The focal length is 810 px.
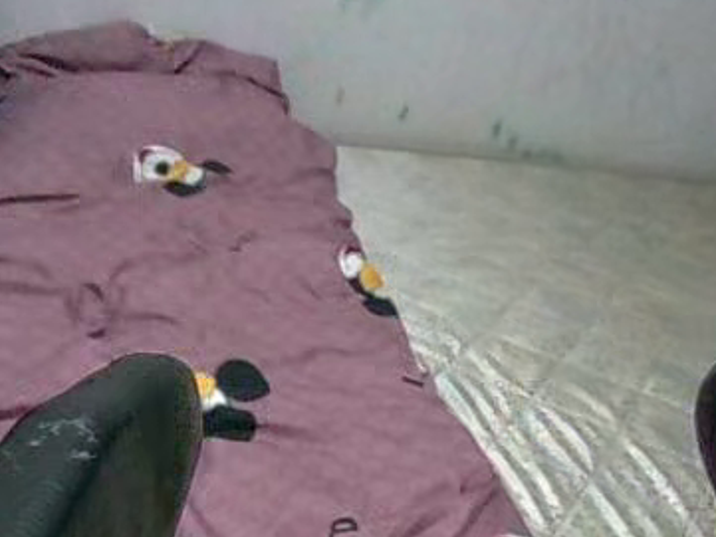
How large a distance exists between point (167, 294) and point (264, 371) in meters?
0.148

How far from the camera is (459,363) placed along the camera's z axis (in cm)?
86.3

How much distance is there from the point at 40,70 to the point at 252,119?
0.295 meters

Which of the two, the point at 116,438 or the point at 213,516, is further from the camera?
the point at 213,516

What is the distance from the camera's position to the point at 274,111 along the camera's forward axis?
1.232 meters

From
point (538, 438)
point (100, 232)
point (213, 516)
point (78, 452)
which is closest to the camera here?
point (78, 452)

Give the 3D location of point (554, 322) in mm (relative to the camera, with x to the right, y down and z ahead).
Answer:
(242, 67, 983)

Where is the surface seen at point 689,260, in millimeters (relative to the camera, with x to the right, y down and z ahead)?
(521, -12, 1248)

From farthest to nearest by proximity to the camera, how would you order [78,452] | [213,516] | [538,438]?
[538,438]
[213,516]
[78,452]

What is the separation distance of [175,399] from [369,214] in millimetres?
1086

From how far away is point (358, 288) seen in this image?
91.6 cm

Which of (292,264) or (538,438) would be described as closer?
(538,438)

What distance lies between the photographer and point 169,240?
923mm

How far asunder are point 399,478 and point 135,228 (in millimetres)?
463

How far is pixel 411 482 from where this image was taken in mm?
639

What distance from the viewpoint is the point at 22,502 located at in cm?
6.4

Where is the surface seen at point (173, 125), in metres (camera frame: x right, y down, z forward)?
(-0.252, -0.193, 1.142)

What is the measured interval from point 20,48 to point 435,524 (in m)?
0.942

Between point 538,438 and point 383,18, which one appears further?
point 383,18

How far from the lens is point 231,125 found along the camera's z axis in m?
1.181

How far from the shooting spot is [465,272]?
106.4 centimetres

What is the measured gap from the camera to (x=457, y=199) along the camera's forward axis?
4.265ft

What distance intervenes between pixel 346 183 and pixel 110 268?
49.9 centimetres
